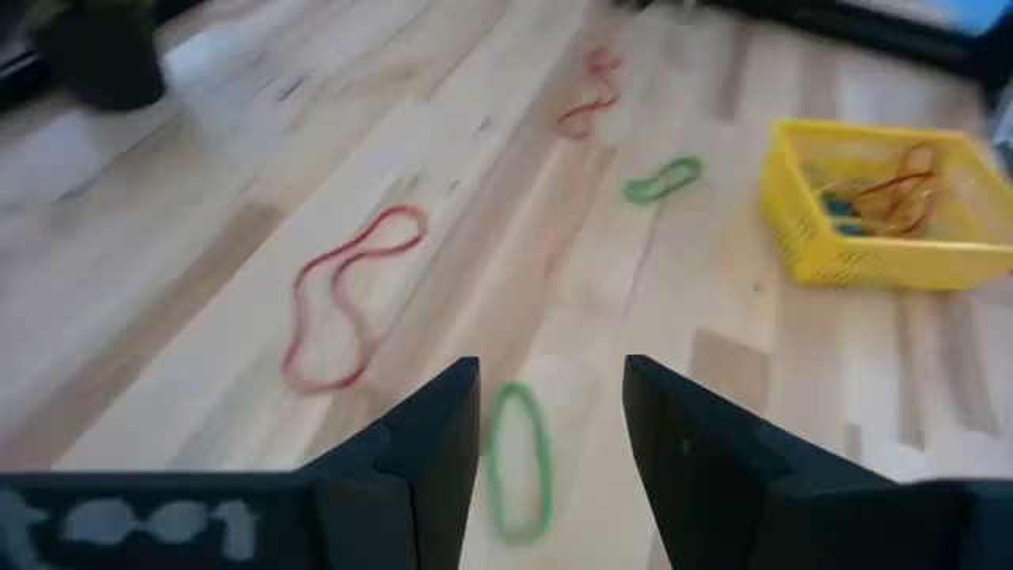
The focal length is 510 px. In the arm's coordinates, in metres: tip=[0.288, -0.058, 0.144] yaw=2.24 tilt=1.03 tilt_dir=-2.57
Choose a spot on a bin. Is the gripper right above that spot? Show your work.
Bin: pixel (887, 206)
Where the gripper would land: (481, 543)
Error right in the image ≈ 0.292 m
Error up in the image ≈ 0.229 m
Image right, in the arm's axes = (cos(yaw), sin(yaw)) = (cos(2.24), sin(2.24)) = (-0.620, 0.784)
Image up, in the arm's axes = (-sin(yaw), cos(yaw)) = (-0.784, -0.620)
Move = error right × image right + error up × image up = 0.292 × (-0.620, 0.784) + 0.229 × (-0.784, -0.620) = (-0.361, 0.087) m
Target = tip + move = (0.288, -0.058) + (-0.361, 0.087) = (-0.073, 0.029) m
Distance to move = √((-0.361)² + 0.087²) = 0.371 m
Lined up (within 0.02 m)? 0.371 ≥ 0.02, so no
